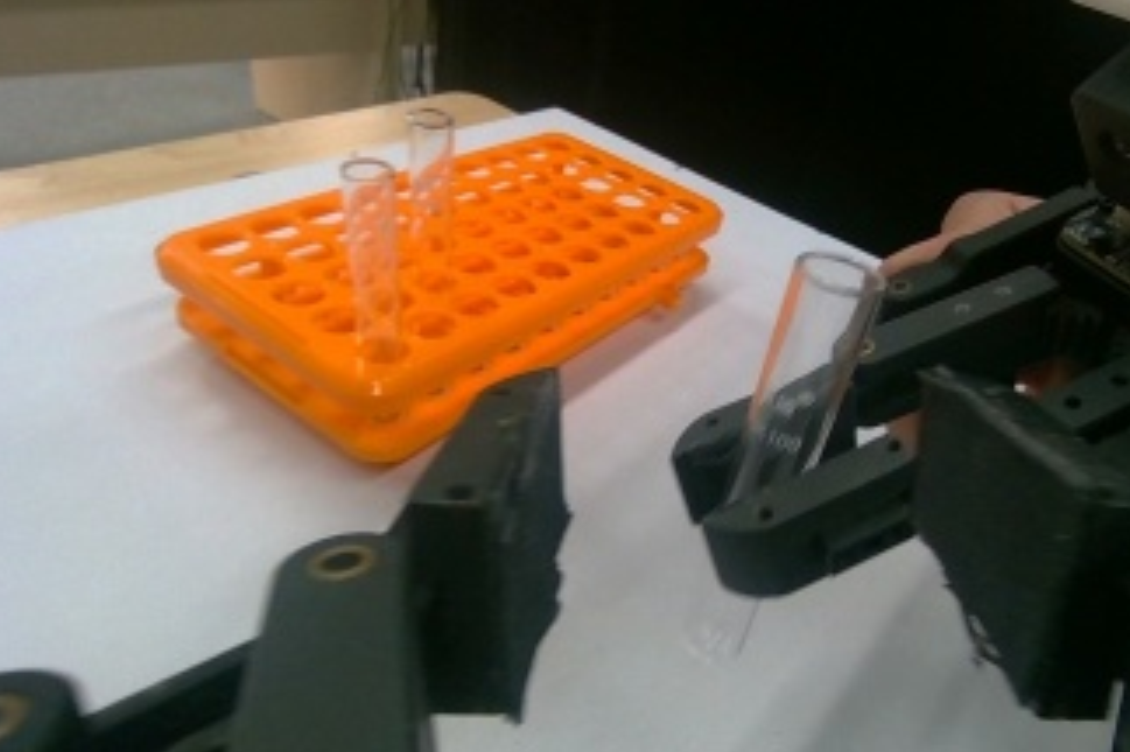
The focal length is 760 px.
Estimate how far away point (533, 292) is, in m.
0.313
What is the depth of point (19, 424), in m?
0.266
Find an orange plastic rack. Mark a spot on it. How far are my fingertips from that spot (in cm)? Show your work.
Where the fingertips would meet: at (731, 429), depth ≈ 11.2 cm
Orange plastic rack: at (578, 232), depth ≈ 35.7 cm
Ahead = object depth − fingertip depth = 35.7 − 11.2 = 24.5 cm
Right of the fingertips ≈ -5.0 cm
Down from the fingertips ≈ -8.8 cm
Straight-line distance = √(ahead² + right² + down²) = √(24.5² + (-5.0)² + (-8.8)²) = 26.5 cm
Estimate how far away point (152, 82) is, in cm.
209.0
